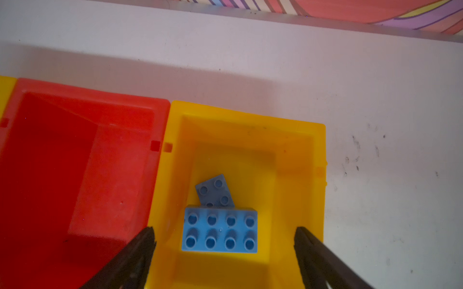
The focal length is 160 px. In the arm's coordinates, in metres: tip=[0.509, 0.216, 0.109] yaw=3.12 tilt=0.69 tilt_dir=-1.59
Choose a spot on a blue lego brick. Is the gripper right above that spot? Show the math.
Blue lego brick: at (217, 230)
Going straight down, the gripper lands at: (221, 218)
Error right in the image ≈ -0.003 m
Error up in the image ≈ -0.009 m
Image right, in the arm's axes = (cos(yaw), sin(yaw)) = (cos(3.12), sin(3.12)) = (-1.000, 0.022)
Image up, in the arm's axes = (-sin(yaw), cos(yaw)) = (-0.022, -1.000)
Move = error right × image right + error up × image up = -0.003 × (-1.000, 0.022) + (-0.009) × (-0.022, -1.000) = (0.003, 0.009) m
Target = tip + move = (0.509, 0.216) + (0.003, 0.009) = (0.512, 0.225) m
Distance to move = √(0.003² + 0.009²) = 0.009 m
Lined up (within 0.02 m)? 0.009 < 0.02, so yes
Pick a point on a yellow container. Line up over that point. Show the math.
Yellow container: at (267, 154)
Going straight down, the gripper lands at: (221, 218)
Error right in the image ≈ 0.055 m
Error up in the image ≈ 0.059 m
Image right, in the arm's axes = (cos(yaw), sin(yaw)) = (cos(3.12), sin(3.12)) = (-1.000, 0.022)
Image up, in the arm's axes = (-sin(yaw), cos(yaw)) = (-0.022, -1.000)
Move = error right × image right + error up × image up = 0.055 × (-1.000, 0.022) + 0.059 × (-0.022, -1.000) = (-0.056, -0.058) m
Target = tip + move = (0.509, 0.216) + (-0.056, -0.058) = (0.453, 0.158) m
Distance to move = √((-0.056)² + (-0.058)²) = 0.081 m
Lined up before moving (within 0.02 m)? 0.081 ≥ 0.02, so no
